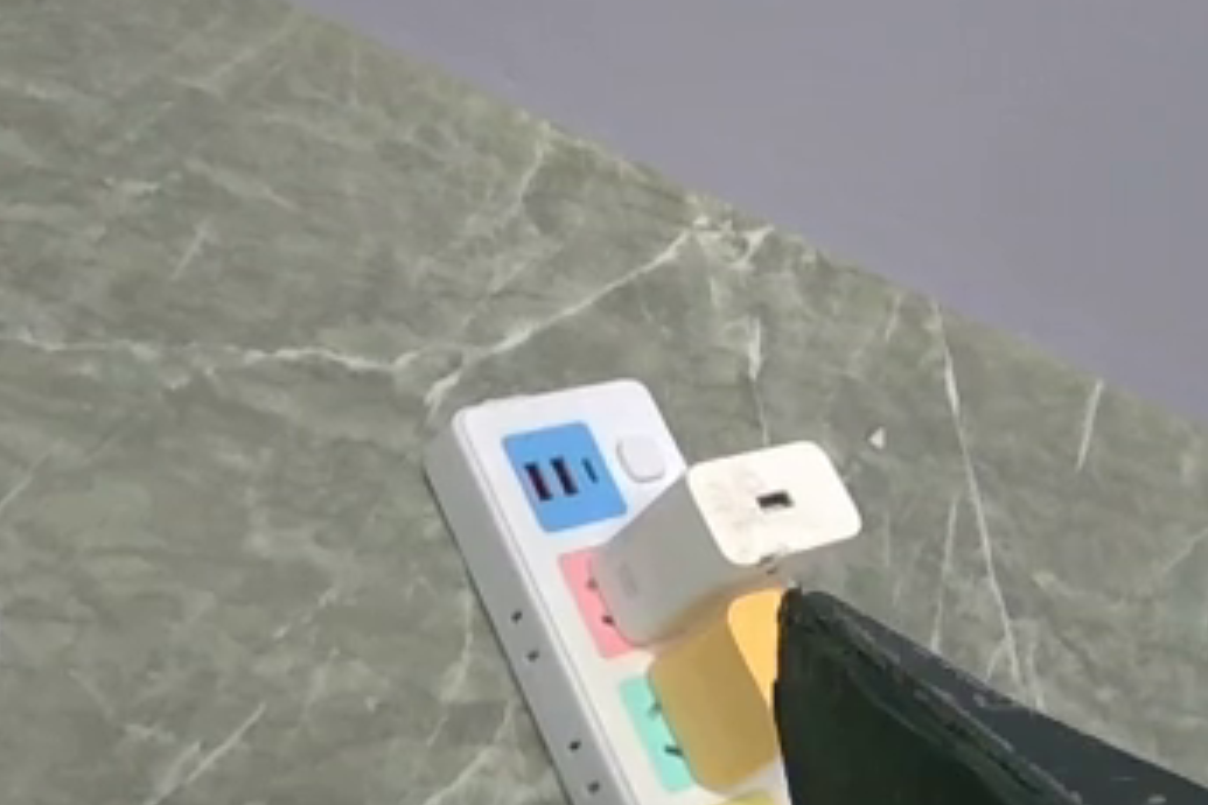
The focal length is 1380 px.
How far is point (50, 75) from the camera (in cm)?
47.1
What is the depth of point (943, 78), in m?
0.52
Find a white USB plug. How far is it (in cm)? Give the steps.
Pixel: (723, 537)
Edges: (600, 586), (839, 479)
Apparent size = sqrt((839 - 600)**2 + (586 - 479)**2) = 262 px
Actual size ~ 7.5 cm
Distance = focal length * actual size / apparent size = 1380 * 7.5 / 262 = 39.5 cm
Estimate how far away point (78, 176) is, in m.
0.45
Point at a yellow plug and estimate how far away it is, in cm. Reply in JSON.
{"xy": [712, 677], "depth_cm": 37.8}
